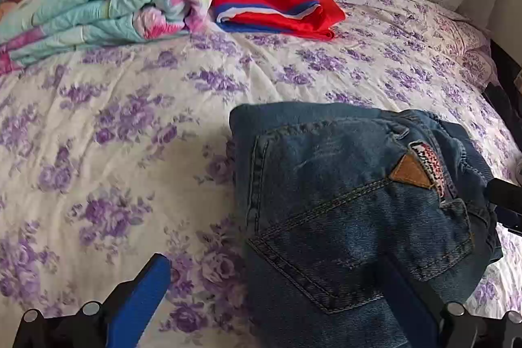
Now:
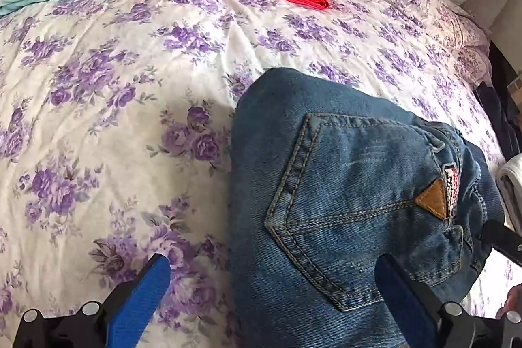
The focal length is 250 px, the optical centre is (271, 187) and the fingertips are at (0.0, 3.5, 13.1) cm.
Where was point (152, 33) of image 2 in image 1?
[182, 78]
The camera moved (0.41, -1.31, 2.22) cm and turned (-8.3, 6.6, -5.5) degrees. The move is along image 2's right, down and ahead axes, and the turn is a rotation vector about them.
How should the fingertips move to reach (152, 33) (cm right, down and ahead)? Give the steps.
Match in image 1: (182, 78)
Lens distortion: too large to triangulate
Depth by eye ≈ 17.0 cm
Right of the camera ≈ -10.5 cm
Down from the camera ≈ -13.5 cm
Offset = (right, down, depth) - fingertips = (-10.5, -13.5, 17.0) - (0.0, 3.5, 13.1) = (-10.5, -17.0, 3.9) cm
Is that point where the fingertips would close? no
